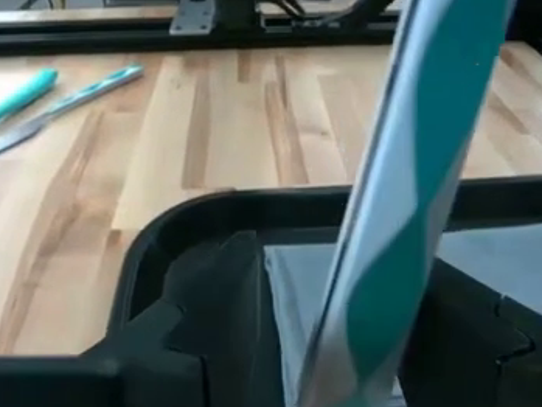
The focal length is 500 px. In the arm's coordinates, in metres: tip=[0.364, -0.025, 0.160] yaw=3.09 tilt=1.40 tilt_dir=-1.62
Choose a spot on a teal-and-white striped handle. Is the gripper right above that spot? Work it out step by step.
Teal-and-white striped handle: pixel (432, 100)
Going straight down, the gripper lands: below the picture
Error right in the picture ≈ 0.009 m
Error up in the picture ≈ -0.029 m, after correcting for the viewing angle (in raw pixels, the point is above the landing spot)
Picture right, in the arm's axes = (cos(yaw), sin(yaw)) = (cos(3.09), sin(3.09)) = (-0.999, 0.052)
Picture up, in the arm's axes = (-sin(yaw), cos(yaw)) = (-0.052, -0.999)
Move = error right × picture right + error up × picture up = 0.009 × (-0.999, 0.052) + (-0.029) × (-0.052, -0.999) = (-0.007, 0.029) m
Target = tip + move = (0.364, -0.025) + (-0.007, 0.029) = (0.357, 0.004) m
Length of the move = √((-0.007)² + 0.029²) = 0.030 m
Lined up (within 0.02 m)? 0.030 ≥ 0.02, so no
